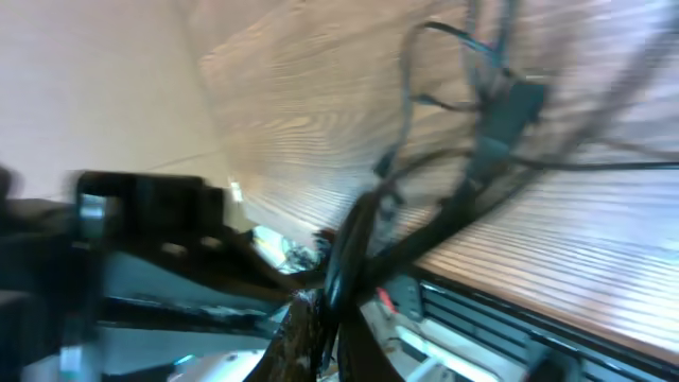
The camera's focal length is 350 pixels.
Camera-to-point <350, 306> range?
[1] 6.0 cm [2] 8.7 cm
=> 2
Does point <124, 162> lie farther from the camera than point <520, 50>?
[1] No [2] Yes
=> 2
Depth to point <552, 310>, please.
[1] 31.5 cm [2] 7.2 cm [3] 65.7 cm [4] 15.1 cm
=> 1
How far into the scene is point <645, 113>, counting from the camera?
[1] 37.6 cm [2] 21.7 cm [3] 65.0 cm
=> 2
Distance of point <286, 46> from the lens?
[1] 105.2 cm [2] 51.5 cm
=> 2
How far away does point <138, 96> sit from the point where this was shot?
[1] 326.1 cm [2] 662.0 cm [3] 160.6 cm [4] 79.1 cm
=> 4
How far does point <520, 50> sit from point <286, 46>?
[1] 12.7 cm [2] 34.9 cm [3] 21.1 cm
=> 2
